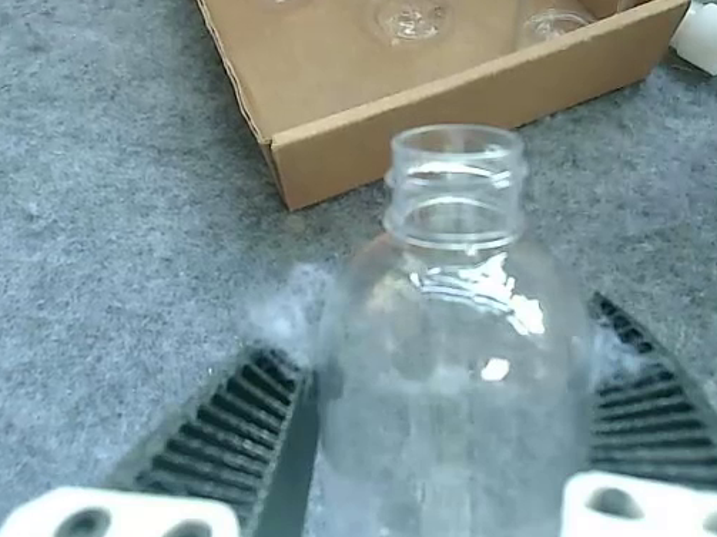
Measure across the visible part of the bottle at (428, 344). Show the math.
True size ~ 4.4 cm
Endpoints: (321, 343), (588, 346)
Size in pixels = sqrt((588 - 321)**2 + (346 - 343)**2) = 267 px
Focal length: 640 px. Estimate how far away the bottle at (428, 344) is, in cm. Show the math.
Distance from the camera = focal length * true size / size in pixels = 640 * 4.4 / 267 = 10.5 cm
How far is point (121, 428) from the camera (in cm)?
19.3
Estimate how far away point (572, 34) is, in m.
0.209
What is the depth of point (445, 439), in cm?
10.0
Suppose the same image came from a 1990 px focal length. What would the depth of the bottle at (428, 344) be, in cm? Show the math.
Distance from the camera = focal length * true size / size in pixels = 1990 * 4.4 / 267 = 32.8 cm
